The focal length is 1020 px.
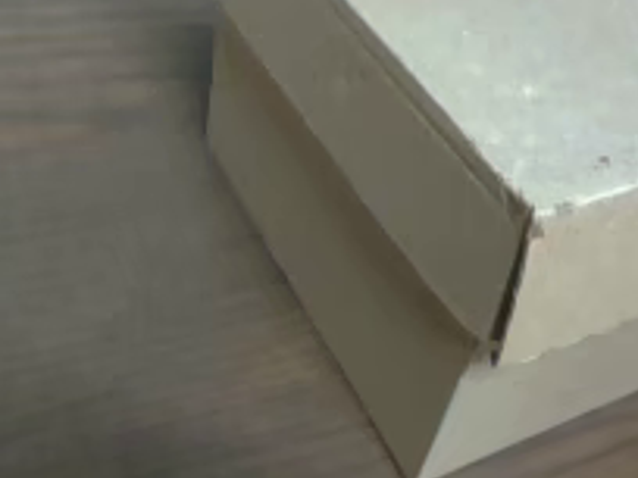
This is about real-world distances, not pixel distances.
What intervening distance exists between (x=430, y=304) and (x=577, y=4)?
7.7cm

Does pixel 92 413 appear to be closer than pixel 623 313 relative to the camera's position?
No

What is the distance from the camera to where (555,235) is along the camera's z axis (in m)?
0.183

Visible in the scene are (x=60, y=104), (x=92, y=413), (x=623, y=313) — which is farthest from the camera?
(x=60, y=104)

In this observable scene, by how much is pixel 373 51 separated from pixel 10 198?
14.0 centimetres

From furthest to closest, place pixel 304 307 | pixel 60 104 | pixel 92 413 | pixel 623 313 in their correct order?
pixel 60 104 → pixel 304 307 → pixel 92 413 → pixel 623 313

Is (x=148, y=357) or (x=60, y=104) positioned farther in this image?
(x=60, y=104)

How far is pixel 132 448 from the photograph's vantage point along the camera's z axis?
25.7cm

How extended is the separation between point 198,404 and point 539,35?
127 mm

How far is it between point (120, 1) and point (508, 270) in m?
0.235

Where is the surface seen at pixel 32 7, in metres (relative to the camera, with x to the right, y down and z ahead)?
(-0.105, -0.085, 0.365)

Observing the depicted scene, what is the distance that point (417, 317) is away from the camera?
23.7 cm

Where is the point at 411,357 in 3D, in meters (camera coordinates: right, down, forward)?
(0.022, 0.028, 0.244)

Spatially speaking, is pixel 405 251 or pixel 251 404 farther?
pixel 251 404

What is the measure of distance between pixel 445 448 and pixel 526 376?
0.027 metres

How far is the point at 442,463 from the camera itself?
0.258 m

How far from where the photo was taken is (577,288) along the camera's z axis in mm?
198

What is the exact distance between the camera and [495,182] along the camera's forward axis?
187 mm

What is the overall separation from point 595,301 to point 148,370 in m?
0.123

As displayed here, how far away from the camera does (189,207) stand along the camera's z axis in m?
0.312

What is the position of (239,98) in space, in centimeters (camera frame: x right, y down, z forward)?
(-2.4, -4.2, 30.2)

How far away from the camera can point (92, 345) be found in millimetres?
275

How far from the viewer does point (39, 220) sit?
0.300 metres
